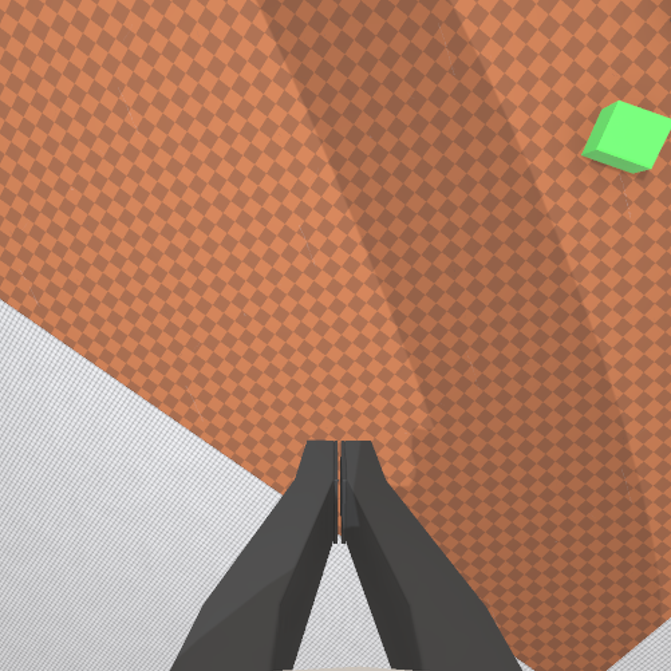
Operator: If I'm looking through this camera, how far away is the block at (627, 137) in cm?
Robot: 33.0
Operator: If I'm looking through this camera, how far away is the point at (47, 461) in cm?
Robot: 131.0
Operator: If I'm looking through this camera, how far away is the point at (540, 493) in cm?
Robot: 42.8
Operator: If I'm looking through this camera, how far away is the point at (202, 541) in cm?
Robot: 134.6
Operator: If I'm looking through this camera, how far away is the point at (164, 552) in cm?
Robot: 136.2
Operator: If I'm looking through this camera, how far away is the point at (658, 608) in cm?
Robot: 45.0
Operator: Estimate depth: the point at (642, 312). (Unit: cm)
Robot: 38.4
